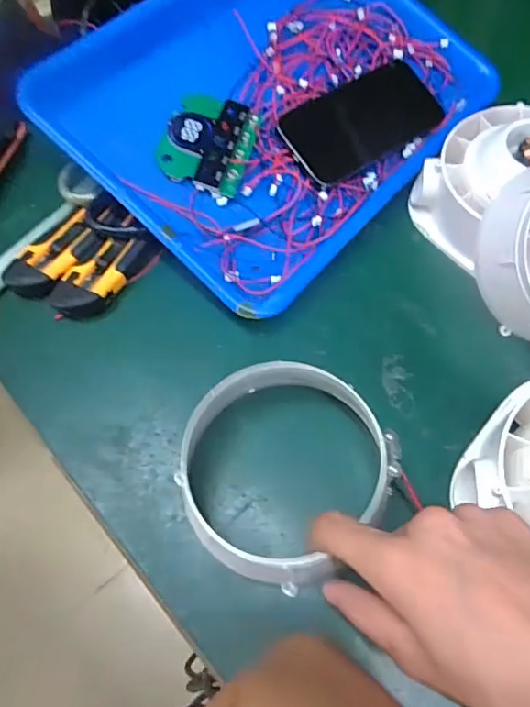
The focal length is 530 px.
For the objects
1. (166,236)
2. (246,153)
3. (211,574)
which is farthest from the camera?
(246,153)

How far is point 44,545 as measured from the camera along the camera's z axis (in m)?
1.069

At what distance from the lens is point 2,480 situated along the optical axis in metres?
1.103

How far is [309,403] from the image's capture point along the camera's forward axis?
0.352 meters

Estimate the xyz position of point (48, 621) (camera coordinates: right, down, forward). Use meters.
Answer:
(-0.412, 0.511, 1.031)

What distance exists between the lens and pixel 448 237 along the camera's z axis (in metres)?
0.410

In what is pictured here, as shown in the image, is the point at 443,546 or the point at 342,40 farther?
the point at 342,40

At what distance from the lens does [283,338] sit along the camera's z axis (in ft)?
1.258

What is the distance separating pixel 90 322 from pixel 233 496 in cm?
17.2

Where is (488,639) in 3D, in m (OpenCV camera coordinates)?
(0.084, 0.108, 0.196)

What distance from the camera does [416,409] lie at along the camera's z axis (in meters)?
0.360

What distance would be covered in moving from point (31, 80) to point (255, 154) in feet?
0.547

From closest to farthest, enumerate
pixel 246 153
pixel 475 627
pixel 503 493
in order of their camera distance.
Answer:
pixel 475 627 → pixel 503 493 → pixel 246 153

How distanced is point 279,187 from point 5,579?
3.208 feet

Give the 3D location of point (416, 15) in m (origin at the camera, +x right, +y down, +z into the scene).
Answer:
(0.138, -0.307, 0.476)

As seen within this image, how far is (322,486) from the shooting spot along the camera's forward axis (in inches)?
13.36

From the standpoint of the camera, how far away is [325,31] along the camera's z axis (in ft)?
1.534

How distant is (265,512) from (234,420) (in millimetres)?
61

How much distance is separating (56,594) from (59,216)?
0.885m

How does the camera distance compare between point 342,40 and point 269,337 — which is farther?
point 342,40

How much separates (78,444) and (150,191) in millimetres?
189

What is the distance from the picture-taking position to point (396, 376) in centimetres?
36.7

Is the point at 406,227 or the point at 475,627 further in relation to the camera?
the point at 406,227
